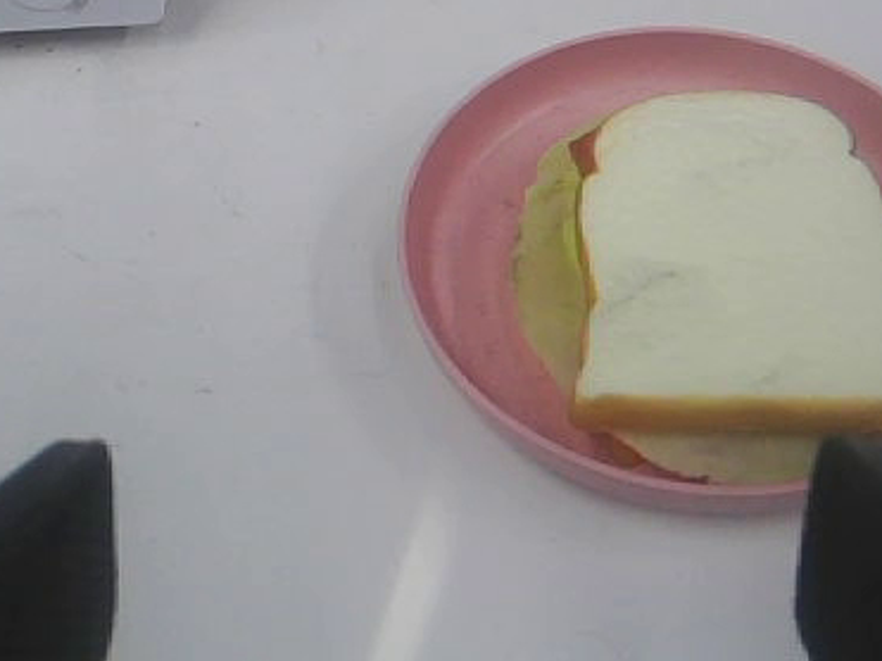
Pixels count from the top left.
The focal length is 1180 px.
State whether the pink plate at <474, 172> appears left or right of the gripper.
Right
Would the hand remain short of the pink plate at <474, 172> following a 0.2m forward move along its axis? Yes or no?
Yes
